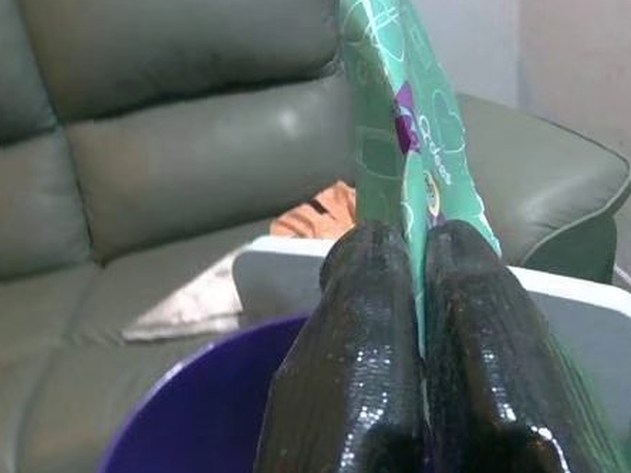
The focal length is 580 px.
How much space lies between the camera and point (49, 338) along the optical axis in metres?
0.868

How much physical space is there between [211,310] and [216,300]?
0.018m

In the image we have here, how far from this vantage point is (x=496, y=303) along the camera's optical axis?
66 mm

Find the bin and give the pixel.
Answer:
(184,449)

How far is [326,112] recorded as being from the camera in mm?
1072

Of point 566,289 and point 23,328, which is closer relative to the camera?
point 566,289

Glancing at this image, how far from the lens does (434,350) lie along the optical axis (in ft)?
0.244

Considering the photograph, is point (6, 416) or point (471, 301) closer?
point (471, 301)

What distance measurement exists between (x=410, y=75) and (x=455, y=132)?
0.101 ft

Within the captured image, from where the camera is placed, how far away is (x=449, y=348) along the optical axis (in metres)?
0.067

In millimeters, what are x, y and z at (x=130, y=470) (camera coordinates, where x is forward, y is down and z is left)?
(431, 167, 132)

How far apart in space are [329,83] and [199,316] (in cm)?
51.3

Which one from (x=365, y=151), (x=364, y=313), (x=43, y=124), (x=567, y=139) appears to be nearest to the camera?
(x=364, y=313)

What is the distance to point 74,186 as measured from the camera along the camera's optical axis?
106.2 cm

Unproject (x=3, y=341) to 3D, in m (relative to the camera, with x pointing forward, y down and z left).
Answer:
(0.879, 0.151, 0.448)

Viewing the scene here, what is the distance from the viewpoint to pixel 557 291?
0.416 metres

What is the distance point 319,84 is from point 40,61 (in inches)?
18.88

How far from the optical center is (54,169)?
3.462ft
